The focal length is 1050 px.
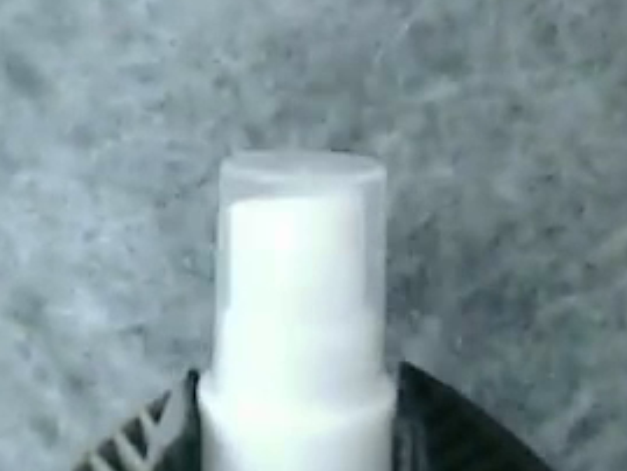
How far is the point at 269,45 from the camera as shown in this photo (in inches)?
5.32

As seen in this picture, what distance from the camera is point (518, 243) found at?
0.452 feet

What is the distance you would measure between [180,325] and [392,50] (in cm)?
4.6

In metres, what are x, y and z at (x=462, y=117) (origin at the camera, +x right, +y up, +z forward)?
(0.019, 0.015, 0.136)

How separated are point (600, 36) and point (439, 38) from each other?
20mm

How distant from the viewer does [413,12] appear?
0.440 feet

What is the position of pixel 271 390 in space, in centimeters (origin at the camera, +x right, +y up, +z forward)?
(-0.5, -1.7, 11.5)

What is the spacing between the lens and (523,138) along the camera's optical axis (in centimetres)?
13.6

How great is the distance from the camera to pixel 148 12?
0.442 feet

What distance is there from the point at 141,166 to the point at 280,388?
39 mm

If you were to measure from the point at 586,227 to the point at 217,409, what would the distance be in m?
0.055

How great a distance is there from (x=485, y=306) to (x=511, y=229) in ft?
0.035

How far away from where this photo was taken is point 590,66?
0.135 meters

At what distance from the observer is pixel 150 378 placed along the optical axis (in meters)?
0.142

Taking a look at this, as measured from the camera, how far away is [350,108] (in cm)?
13.6

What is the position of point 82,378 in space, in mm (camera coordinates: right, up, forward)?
(-31, -19, 142)

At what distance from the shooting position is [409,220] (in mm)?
138

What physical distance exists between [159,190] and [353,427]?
1.68 inches
